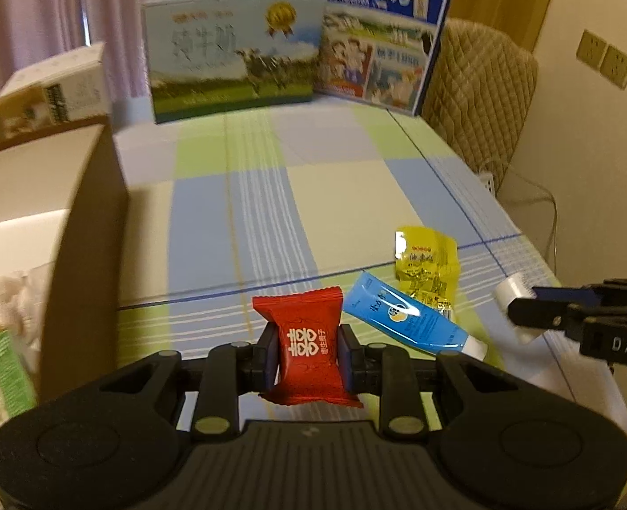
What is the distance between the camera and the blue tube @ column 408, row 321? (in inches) 11.3in
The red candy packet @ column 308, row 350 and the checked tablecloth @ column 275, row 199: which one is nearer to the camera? the red candy packet
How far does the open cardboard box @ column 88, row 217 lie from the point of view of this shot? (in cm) 21.4cm
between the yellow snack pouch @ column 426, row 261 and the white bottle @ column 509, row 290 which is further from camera the yellow snack pouch
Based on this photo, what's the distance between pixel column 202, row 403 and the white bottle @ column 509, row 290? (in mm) 187mm
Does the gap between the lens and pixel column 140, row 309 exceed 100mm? yes
